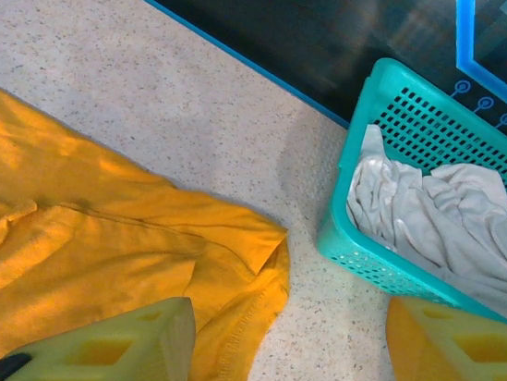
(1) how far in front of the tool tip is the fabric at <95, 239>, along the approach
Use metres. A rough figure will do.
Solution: Approx. 0.17 metres
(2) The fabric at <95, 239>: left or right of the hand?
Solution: Left
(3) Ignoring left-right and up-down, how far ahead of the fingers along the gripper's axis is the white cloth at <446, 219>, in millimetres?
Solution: Approx. 304 millimetres
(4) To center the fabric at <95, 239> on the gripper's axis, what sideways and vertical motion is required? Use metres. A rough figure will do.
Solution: Left: 0.16 metres, down: 0.10 metres
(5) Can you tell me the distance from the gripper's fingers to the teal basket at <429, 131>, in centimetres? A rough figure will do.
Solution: Approx. 44 centimetres
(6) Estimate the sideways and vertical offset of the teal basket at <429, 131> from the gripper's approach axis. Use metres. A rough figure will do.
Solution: Right: 0.19 metres, down: 0.08 metres
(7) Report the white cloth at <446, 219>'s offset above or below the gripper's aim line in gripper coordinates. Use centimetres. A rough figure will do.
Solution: Down: 16 centimetres
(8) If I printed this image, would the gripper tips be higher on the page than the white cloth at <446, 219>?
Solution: No
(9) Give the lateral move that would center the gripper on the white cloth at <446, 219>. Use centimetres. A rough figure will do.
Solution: Right: 19 centimetres
